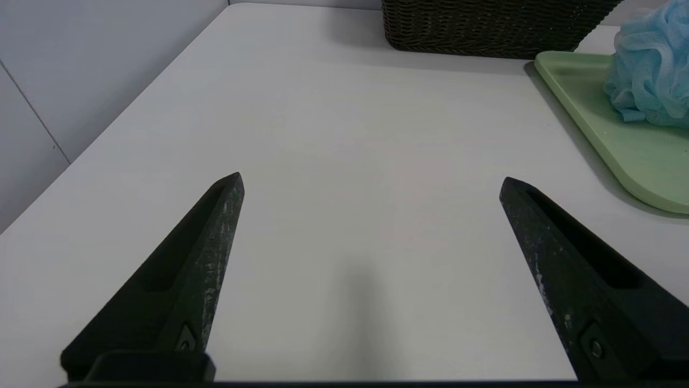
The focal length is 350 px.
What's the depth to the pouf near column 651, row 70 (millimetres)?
303
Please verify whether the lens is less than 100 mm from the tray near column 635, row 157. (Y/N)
N
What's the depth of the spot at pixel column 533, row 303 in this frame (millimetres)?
193
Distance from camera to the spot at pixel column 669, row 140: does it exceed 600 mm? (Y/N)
N
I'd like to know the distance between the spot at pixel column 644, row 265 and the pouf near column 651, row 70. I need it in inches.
7.8
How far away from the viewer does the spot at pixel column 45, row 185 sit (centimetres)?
26.2
